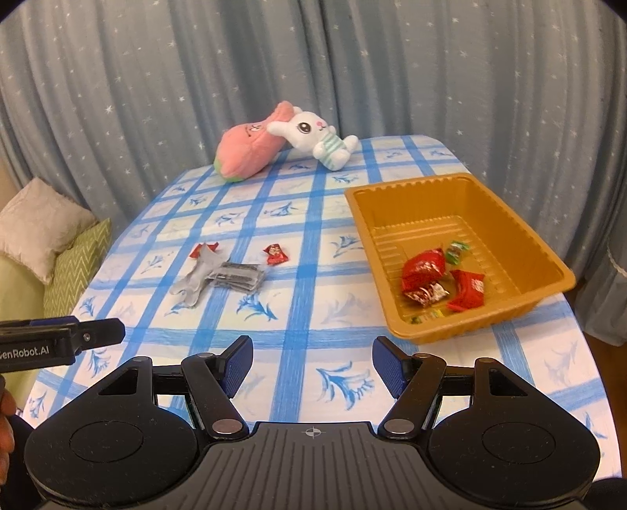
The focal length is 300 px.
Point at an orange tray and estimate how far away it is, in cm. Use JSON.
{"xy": [401, 218], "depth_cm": 43.4}
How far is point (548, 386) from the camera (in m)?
0.203
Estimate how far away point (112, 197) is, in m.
1.024
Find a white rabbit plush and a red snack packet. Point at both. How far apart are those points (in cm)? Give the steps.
White rabbit plush: at (310, 135), depth ≈ 56.8 cm
Red snack packet: at (423, 270), depth ≈ 31.0 cm
Difference across the image ≈ 30.9 cm
Depth difference = 56.8 - 31.0 = 25.8 cm
Straight-line distance = √(difference across the image² + depth difference²) = √(30.9² + 25.8²) = 40.3 cm
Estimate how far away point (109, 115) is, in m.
0.740
